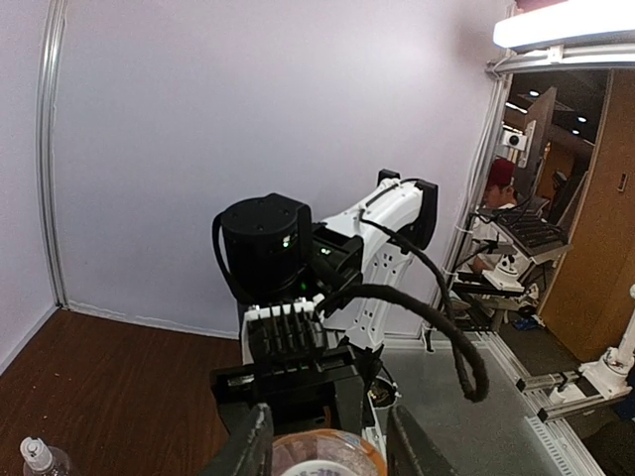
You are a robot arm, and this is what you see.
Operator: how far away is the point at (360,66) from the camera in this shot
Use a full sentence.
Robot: The camera sees the point at (360,66) at a depth of 24.3 inches.
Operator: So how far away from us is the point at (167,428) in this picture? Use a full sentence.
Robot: The point at (167,428) lies at roughly 18.9 inches from the camera.
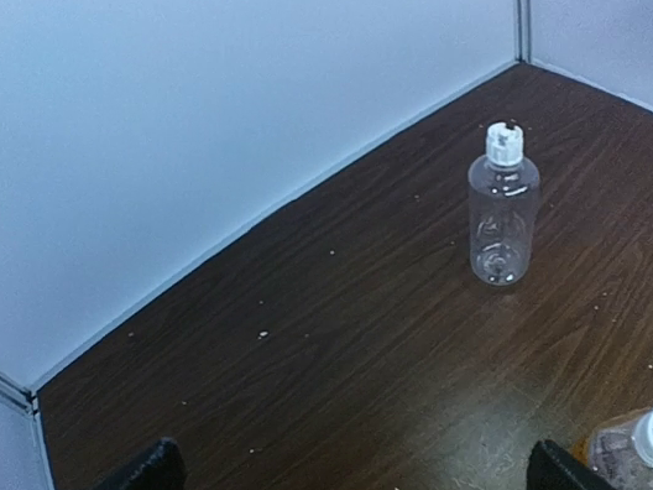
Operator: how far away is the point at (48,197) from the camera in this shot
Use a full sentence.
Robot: The camera sees the point at (48,197) at a depth of 17.5 inches.
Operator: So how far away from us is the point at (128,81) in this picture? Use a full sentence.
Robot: The point at (128,81) lies at roughly 17.3 inches from the camera.
